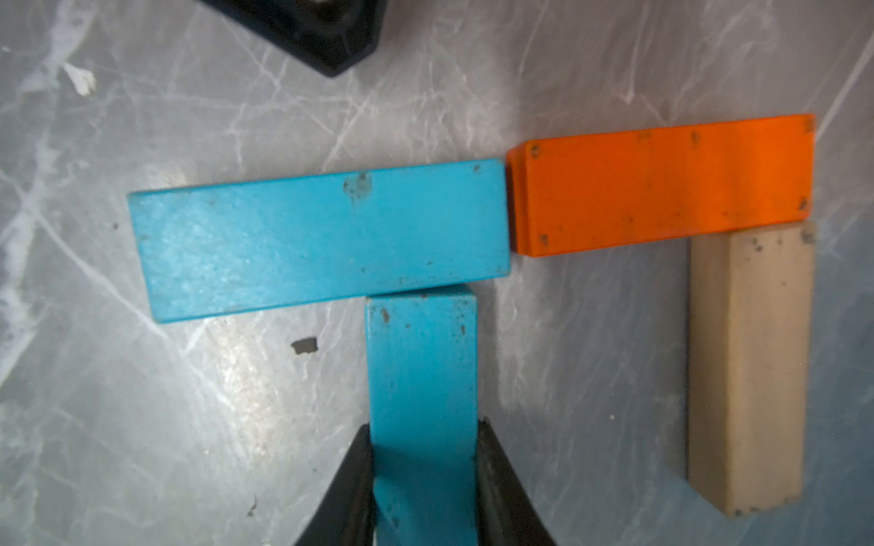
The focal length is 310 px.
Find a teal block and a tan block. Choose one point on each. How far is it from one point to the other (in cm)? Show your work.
Teal block: pixel (421, 359), depth ~ 8.0 cm
Tan block: pixel (751, 367), depth ~ 9.5 cm
Difference across the image ~ 10.3 cm
Depth difference = 9.5 - 8.0 = 1.5 cm
Straight-line distance = sqrt(difference across the image**2 + depth difference**2) = sqrt(10.3**2 + 1.5**2) = 10.4 cm
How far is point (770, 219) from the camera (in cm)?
9.0
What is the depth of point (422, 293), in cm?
8.1
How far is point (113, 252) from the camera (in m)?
0.084
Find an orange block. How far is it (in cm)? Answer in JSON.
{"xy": [662, 184], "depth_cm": 8.5}
